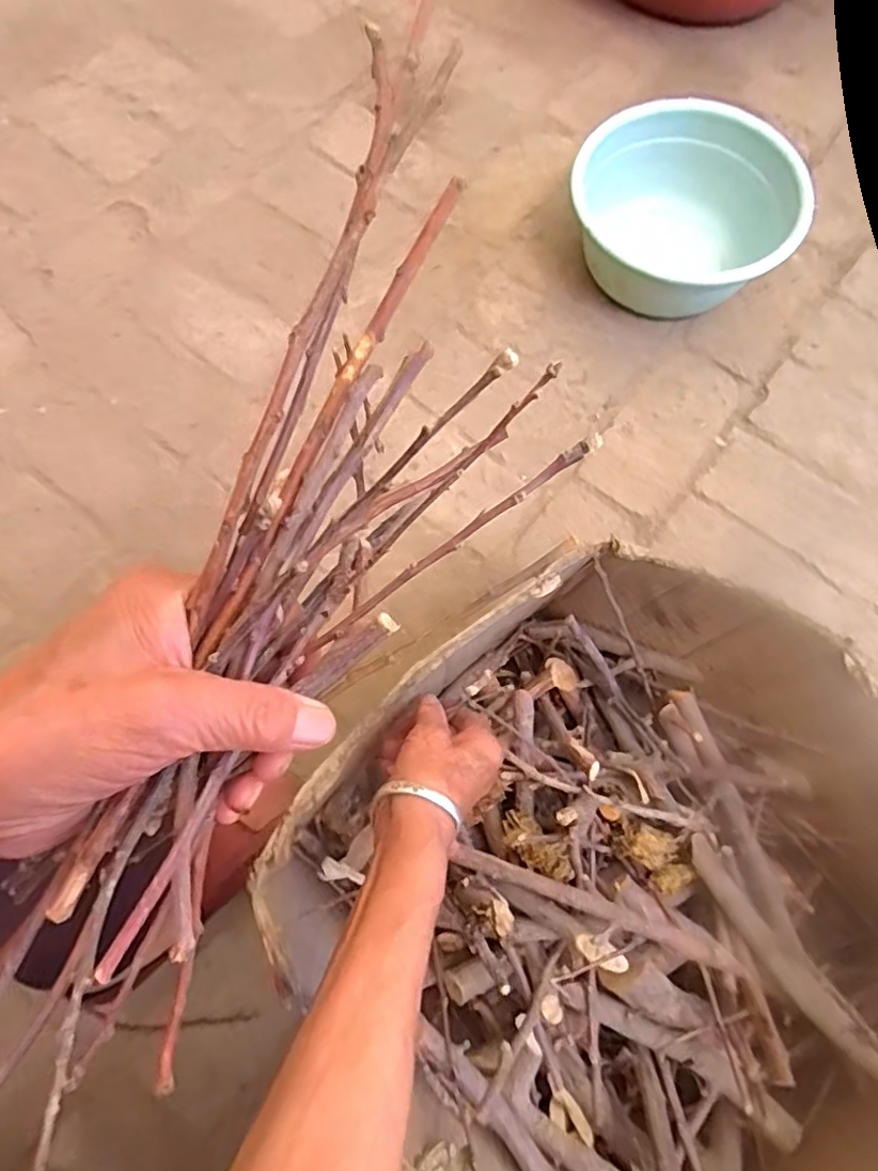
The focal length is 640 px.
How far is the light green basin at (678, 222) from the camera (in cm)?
78.8
